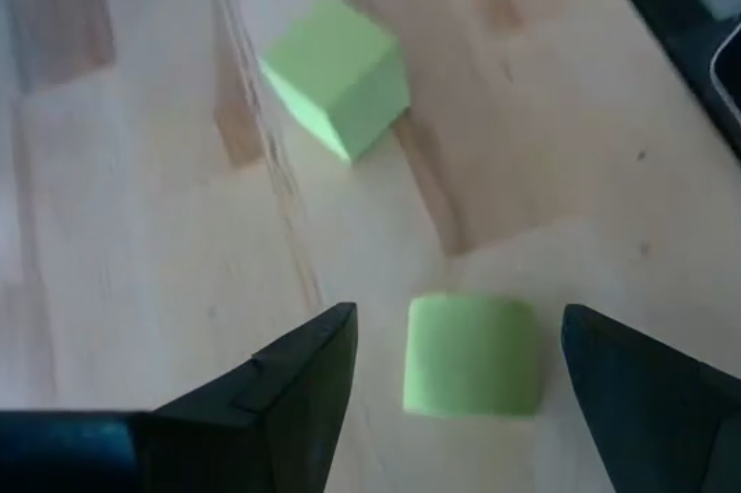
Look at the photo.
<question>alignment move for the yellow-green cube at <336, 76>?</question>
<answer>3.5 centimeters to the left and 5.8 centimeters up</answer>
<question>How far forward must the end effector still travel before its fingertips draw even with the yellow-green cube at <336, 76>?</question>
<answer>3.5 centimeters</answer>
